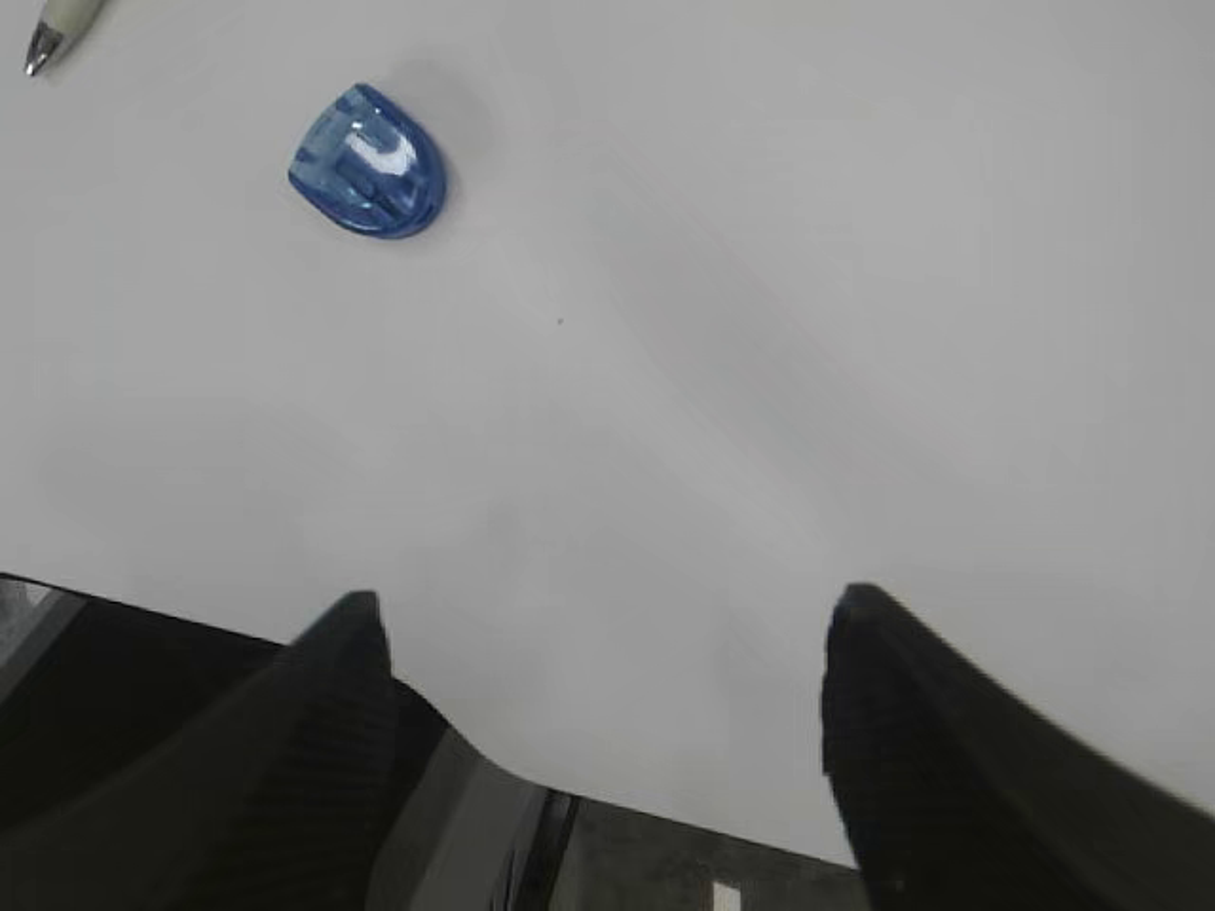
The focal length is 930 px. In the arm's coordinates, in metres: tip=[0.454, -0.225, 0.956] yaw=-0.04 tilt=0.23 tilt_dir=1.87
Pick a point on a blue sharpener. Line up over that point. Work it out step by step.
Blue sharpener: pixel (371, 160)
Spot straight below the gripper: (633, 387)
Gap right in the picture ≈ -0.074 m
Gap up in the picture ≈ 0.066 m
Picture right, in the arm's axes = (cos(yaw), sin(yaw)) = (cos(-0.04), sin(-0.04)) = (0.999, -0.040)
Picture up, in the arm's axes = (-sin(yaw), cos(yaw)) = (0.040, 0.999)
Move = gap right · picture right + gap up · picture up = -0.074 · (0.999, -0.040) + 0.066 · (0.040, 0.999) = (-0.071, 0.069) m
Target = tip + move = (0.454, -0.225) + (-0.071, 0.069) = (0.383, -0.156) m
Distance to move = √((-0.071)² + 0.069²) = 0.099 m
Lined up before moving (within 0.02 m)? 0.099 ≥ 0.02, so no
